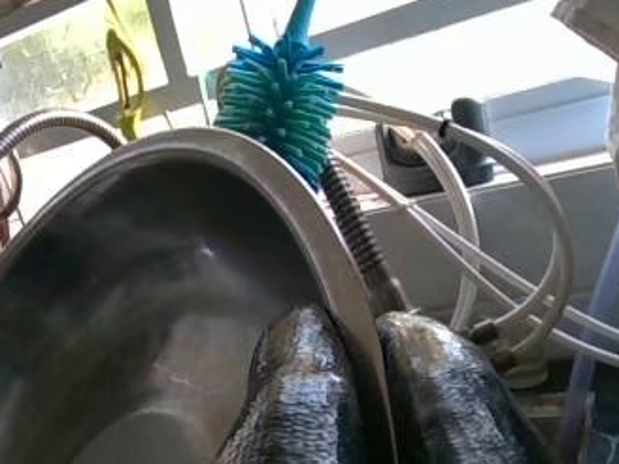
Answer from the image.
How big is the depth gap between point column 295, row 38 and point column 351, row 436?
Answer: 31.1 cm.
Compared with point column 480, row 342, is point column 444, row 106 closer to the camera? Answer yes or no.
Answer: No.
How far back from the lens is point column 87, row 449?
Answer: 20.5 cm.
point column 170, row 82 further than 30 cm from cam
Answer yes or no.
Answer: Yes.
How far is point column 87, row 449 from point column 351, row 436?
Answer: 15.8 cm.
